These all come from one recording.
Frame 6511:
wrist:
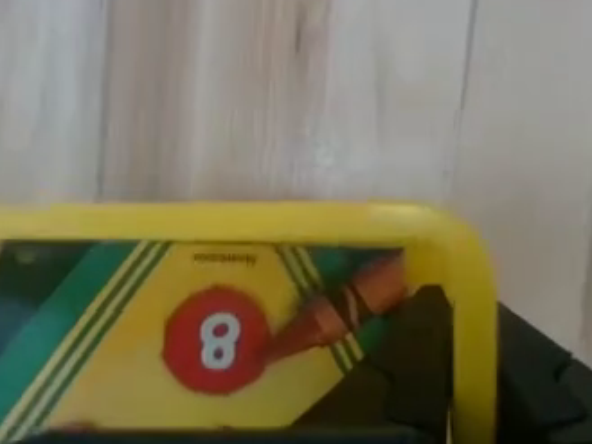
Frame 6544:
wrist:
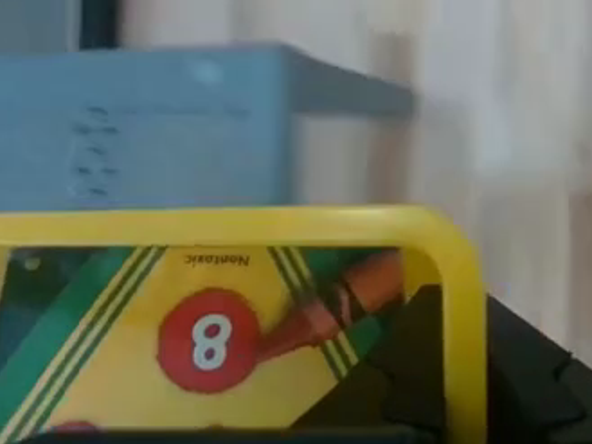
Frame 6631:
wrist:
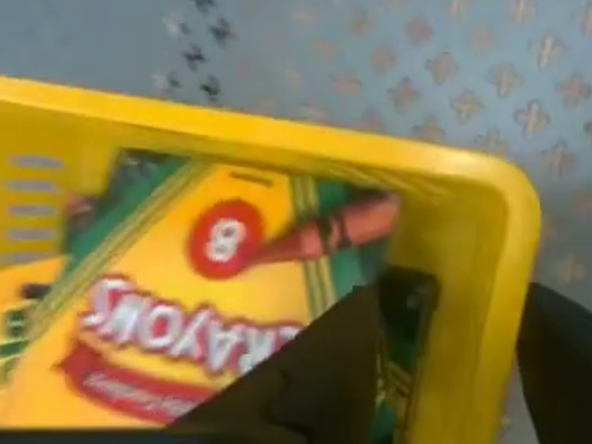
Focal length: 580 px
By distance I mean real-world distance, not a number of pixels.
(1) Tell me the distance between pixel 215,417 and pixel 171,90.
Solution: 310 millimetres
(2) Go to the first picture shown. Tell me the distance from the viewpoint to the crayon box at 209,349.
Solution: 141 millimetres
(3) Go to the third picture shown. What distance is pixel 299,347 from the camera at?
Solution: 79 millimetres
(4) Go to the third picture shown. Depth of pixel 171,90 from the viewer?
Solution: 350 millimetres
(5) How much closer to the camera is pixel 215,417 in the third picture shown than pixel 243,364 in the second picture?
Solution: 79 millimetres
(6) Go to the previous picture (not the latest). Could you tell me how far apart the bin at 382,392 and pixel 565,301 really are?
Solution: 276 millimetres
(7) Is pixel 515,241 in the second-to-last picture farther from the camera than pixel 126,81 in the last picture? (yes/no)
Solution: No
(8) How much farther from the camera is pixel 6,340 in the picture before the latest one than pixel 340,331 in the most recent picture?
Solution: 72 millimetres
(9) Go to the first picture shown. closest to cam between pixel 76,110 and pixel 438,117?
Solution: Pixel 438,117
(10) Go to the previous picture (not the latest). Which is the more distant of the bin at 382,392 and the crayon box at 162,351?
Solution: The crayon box
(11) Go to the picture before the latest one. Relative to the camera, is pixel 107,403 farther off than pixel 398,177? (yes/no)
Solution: No
